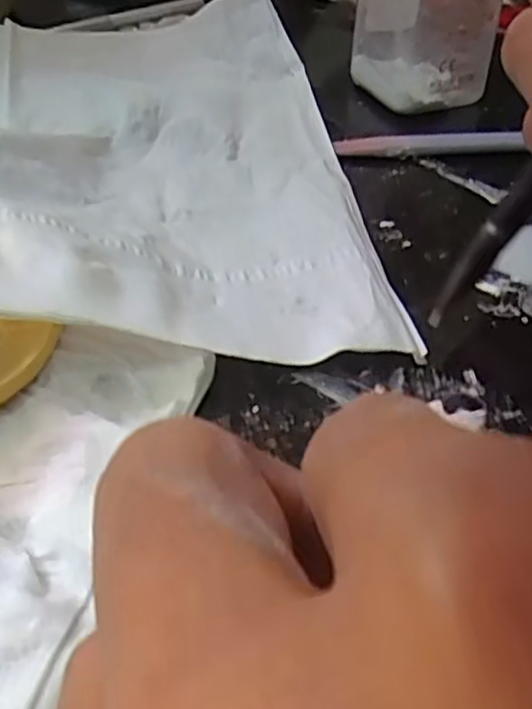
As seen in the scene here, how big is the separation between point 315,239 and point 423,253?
0.030 m

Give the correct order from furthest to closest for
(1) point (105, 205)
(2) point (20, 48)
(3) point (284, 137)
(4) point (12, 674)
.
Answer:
1. (2) point (20, 48)
2. (3) point (284, 137)
3. (1) point (105, 205)
4. (4) point (12, 674)

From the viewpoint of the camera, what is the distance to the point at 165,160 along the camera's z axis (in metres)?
0.220

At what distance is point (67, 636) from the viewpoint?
4.33 inches

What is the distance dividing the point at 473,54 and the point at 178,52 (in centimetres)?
10.9

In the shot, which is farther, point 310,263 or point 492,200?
point 492,200

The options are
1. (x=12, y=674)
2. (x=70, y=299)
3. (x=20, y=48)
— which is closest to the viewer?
(x=12, y=674)

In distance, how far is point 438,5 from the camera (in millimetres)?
227

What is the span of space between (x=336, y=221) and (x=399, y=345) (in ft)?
0.165

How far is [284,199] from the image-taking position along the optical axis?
7.94 inches

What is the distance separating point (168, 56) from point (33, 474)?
0.187m

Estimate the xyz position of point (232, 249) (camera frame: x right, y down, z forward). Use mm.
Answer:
(-9, -28, 187)

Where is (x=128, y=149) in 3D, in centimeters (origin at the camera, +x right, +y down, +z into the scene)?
(-4.3, -6.4, 22.2)

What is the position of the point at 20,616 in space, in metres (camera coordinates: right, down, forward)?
(-0.036, 0.038, 0.111)

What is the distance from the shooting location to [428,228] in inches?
7.86

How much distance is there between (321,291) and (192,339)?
0.040 meters

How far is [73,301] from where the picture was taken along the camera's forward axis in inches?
5.55

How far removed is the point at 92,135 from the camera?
0.225 metres

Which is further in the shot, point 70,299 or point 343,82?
point 343,82

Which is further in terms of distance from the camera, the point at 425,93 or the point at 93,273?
the point at 425,93

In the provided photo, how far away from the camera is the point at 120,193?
0.674 ft

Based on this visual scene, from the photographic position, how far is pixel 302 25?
366mm
